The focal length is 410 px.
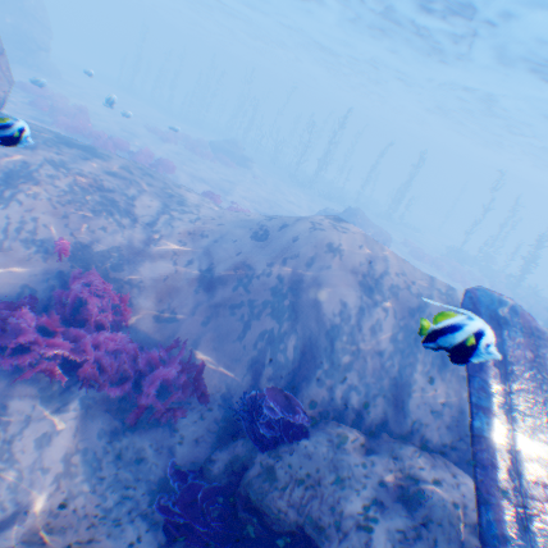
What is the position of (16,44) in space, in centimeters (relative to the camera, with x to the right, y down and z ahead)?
(-1971, -1760, 3009)

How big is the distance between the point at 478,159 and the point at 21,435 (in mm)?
82329

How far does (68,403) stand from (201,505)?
8.08ft

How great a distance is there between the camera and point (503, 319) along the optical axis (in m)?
6.34

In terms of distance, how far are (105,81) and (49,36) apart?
14931mm

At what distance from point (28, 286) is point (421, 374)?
7283 mm

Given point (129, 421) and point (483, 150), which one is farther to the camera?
point (483, 150)

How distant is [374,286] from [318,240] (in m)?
1.50

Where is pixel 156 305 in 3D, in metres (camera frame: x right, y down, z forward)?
(-2.28, 0.59, 7.95)

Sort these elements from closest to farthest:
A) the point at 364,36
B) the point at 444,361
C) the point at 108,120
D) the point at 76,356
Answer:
the point at 76,356 → the point at 444,361 → the point at 108,120 → the point at 364,36

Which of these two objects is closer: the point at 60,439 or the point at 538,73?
the point at 60,439

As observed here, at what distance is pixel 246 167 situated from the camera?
110 feet

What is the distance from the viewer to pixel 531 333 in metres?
6.48

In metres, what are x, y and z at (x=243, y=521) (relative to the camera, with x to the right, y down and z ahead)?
(-0.39, 3.16, 5.41)

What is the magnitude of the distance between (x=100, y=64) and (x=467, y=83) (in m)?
64.0

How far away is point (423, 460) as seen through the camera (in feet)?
22.4

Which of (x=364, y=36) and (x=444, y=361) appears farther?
(x=364, y=36)

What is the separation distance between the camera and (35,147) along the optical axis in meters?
9.73

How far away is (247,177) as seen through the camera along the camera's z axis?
30.6 metres

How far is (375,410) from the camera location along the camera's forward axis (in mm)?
7600

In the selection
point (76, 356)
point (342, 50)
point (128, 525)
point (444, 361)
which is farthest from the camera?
point (342, 50)

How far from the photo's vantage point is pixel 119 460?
602 centimetres

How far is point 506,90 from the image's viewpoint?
1084 inches
